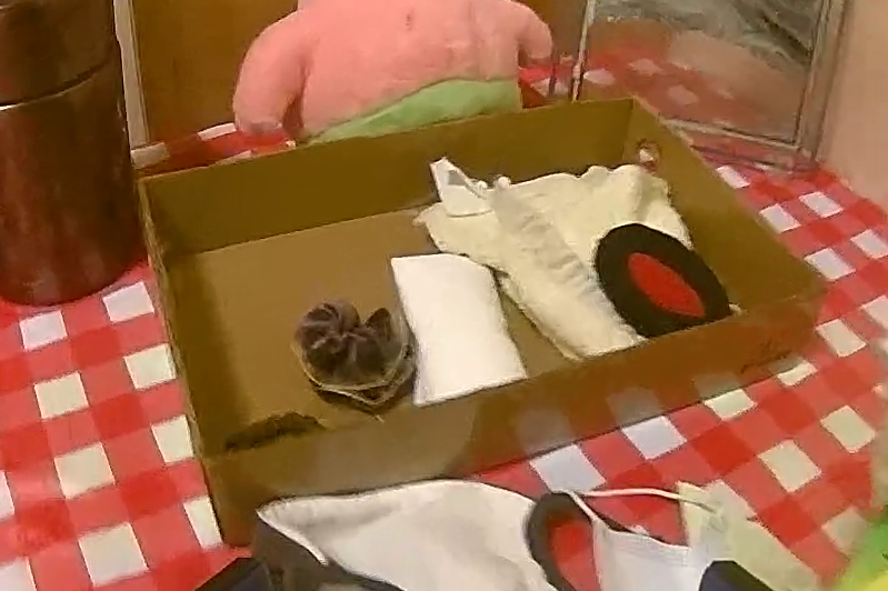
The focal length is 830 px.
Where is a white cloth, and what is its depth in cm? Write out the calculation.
Position in the image: (450, 297)
Edge pixels: (411, 330), (503, 315)
Size in pixels = √((503 − 411)² + (330 − 315)²) = 93 px
Actual size ≈ 5.0 cm
Depth = focal length × actual size ÷ size in pixels = 830 × 5.0 ÷ 93 = 44.6 cm
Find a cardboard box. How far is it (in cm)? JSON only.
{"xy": [252, 241], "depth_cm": 49.5}
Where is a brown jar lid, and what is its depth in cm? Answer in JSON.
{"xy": [18, 26], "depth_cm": 33.9}
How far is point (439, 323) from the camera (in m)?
0.432
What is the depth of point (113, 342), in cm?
43.5
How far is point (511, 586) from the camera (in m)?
0.340
